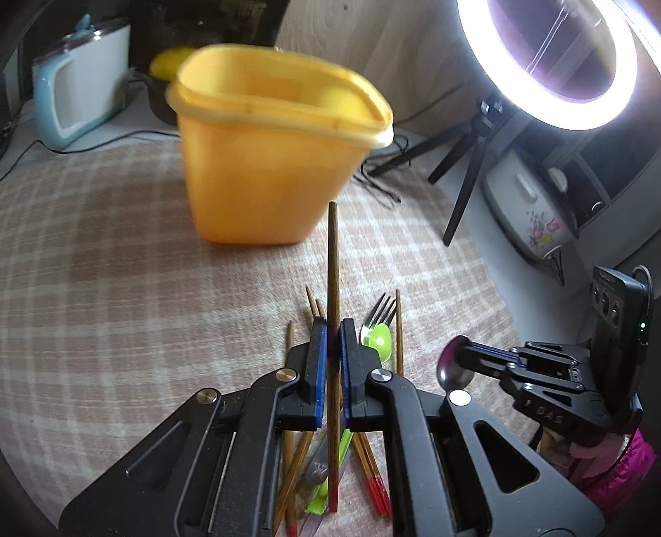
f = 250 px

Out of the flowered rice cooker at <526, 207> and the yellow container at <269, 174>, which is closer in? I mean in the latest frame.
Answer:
The yellow container.
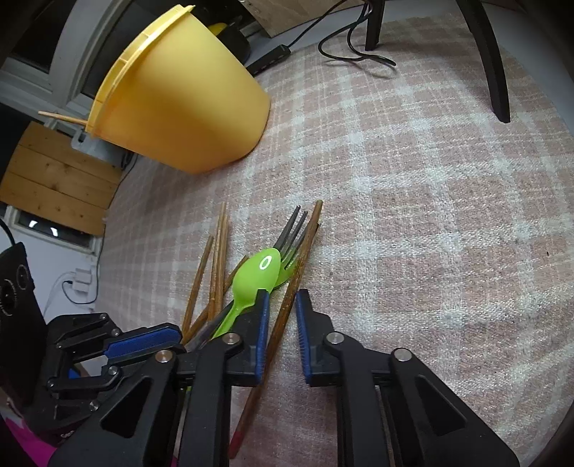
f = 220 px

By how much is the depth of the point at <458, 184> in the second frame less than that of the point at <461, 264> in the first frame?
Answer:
24.3 cm.
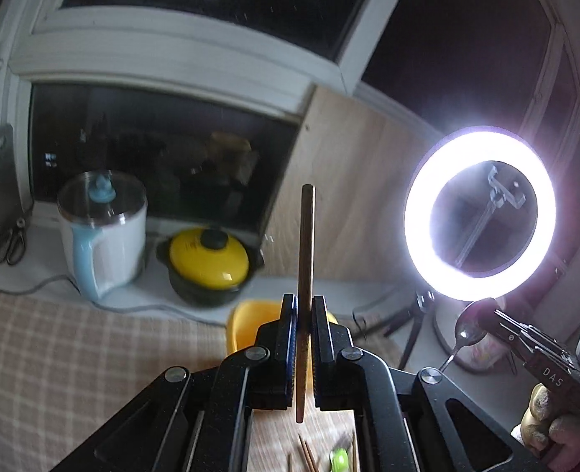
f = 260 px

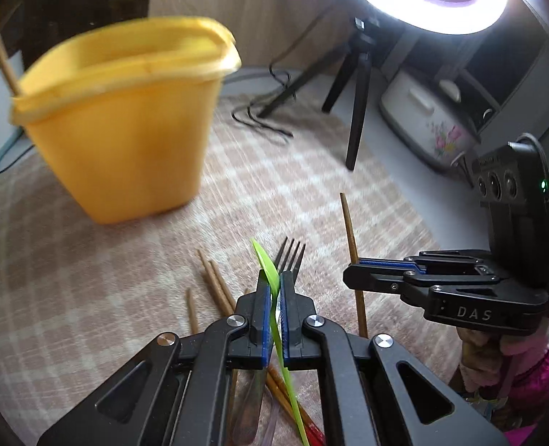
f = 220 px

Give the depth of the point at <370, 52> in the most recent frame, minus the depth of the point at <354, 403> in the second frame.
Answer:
13.9 cm.
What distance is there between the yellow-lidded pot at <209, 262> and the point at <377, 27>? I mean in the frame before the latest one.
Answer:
54.5 cm.
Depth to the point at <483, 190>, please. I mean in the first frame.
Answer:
52.3 cm.
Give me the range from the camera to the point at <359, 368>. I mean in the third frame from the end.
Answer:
6.1 cm.
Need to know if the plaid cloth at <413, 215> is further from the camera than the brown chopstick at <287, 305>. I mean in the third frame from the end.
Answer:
No.
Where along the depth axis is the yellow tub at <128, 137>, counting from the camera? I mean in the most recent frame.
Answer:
9.4 cm.
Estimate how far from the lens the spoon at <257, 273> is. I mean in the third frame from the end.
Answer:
13.1 cm.
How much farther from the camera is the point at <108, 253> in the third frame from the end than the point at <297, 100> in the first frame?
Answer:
22.7 cm.
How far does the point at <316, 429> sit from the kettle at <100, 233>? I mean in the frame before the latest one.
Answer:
43.0 cm.
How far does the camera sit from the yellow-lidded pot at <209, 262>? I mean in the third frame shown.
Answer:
40.3 cm.
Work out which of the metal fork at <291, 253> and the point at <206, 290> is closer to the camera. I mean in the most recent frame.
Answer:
The point at <206, 290>.
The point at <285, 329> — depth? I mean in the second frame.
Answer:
13.0 cm.
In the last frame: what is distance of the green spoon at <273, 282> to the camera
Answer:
11.3 cm.
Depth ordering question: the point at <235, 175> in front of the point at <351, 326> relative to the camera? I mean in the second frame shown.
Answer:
No.
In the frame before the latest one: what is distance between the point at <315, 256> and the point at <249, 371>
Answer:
52.7 cm.
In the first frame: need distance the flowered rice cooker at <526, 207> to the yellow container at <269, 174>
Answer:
50.0 cm.
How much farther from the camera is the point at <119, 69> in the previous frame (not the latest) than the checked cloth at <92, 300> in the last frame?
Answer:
16.5 cm.
